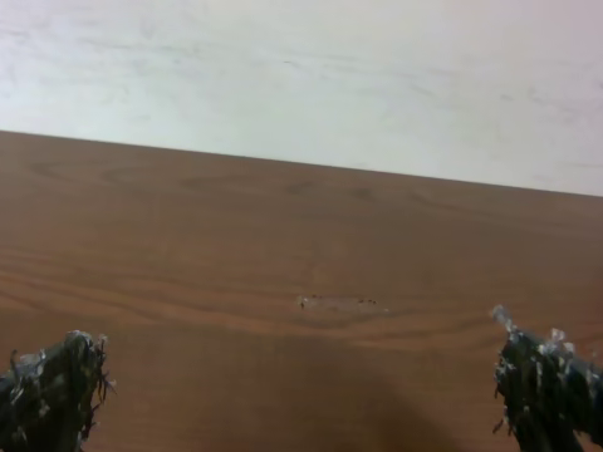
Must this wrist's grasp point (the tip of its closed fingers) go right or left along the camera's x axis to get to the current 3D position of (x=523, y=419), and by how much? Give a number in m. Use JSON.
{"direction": "right", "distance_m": 0.048}

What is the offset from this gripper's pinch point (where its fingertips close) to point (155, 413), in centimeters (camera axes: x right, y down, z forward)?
(-8.9, 8.4, 15.9)

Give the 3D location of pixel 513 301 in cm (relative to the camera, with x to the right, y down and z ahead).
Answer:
(20.4, 7.3, 39.9)

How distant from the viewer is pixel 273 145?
60.7 cm

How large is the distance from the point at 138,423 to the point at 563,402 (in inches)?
9.64

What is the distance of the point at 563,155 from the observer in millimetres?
614

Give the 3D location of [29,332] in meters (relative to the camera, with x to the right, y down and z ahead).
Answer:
(-0.202, 0.079, 0.294)

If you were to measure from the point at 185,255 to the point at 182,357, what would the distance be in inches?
4.92

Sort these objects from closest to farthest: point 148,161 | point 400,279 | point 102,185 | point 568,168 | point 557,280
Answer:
point 400,279 → point 557,280 → point 102,185 → point 148,161 → point 568,168

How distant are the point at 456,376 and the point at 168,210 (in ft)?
1.102

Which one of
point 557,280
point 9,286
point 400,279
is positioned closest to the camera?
point 9,286

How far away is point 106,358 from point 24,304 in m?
0.094

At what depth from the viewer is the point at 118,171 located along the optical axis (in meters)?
0.530

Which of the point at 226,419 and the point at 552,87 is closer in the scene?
the point at 226,419

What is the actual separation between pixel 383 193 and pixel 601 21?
1.132 ft

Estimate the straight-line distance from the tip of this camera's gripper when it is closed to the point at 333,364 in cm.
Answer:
22.4

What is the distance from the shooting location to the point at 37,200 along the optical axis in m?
0.447

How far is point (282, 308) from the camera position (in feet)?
1.150

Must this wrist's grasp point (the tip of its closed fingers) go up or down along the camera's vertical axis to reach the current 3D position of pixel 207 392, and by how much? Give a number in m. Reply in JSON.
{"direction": "down", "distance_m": 0.078}

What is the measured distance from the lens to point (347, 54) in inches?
21.36

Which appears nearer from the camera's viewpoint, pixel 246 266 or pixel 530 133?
pixel 246 266

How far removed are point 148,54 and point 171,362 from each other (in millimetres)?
431

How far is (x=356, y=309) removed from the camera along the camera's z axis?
361 millimetres

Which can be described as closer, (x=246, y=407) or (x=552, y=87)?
(x=246, y=407)

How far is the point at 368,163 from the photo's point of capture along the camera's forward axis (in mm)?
622

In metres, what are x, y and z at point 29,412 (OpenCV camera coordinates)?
(-0.050, 0.034, 0.072)

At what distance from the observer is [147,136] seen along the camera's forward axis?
601 mm
